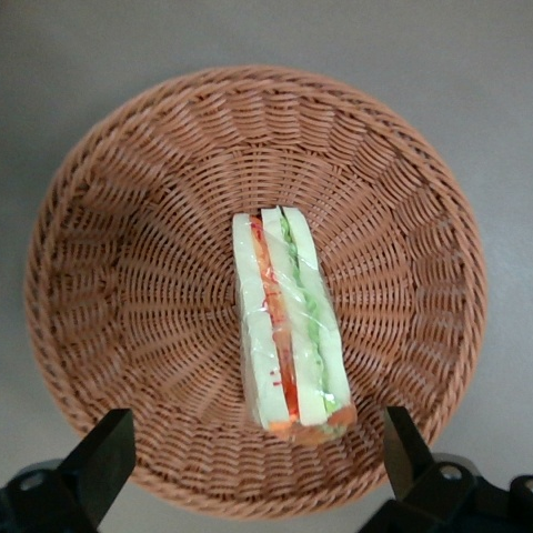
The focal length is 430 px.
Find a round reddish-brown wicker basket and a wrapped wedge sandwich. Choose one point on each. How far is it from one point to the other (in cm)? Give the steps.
Round reddish-brown wicker basket: at (122, 279), depth ~ 30.8 cm
Wrapped wedge sandwich: at (289, 334), depth ~ 22.5 cm
Offset across the image ~ 12.7 cm
Depth offset = 30.8 - 22.5 = 8.3 cm
Distance = sqrt(offset across the image**2 + depth offset**2) = sqrt(12.7**2 + 8.3**2) = 15.2 cm
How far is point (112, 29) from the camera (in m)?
0.294
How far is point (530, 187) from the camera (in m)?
0.314
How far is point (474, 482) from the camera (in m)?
0.103
